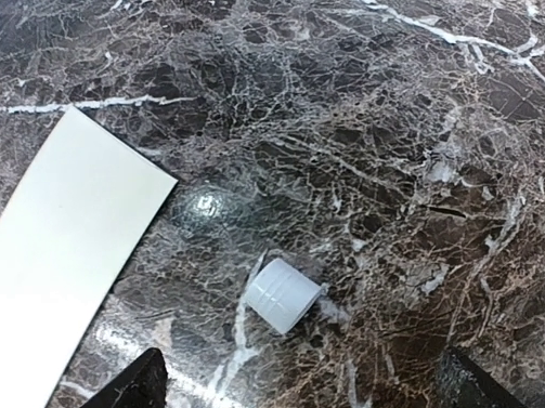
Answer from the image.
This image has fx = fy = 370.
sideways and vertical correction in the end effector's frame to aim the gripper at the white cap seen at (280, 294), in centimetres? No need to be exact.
1cm left and 2cm down
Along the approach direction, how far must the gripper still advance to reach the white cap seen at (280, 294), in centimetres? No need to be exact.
Approx. 6cm
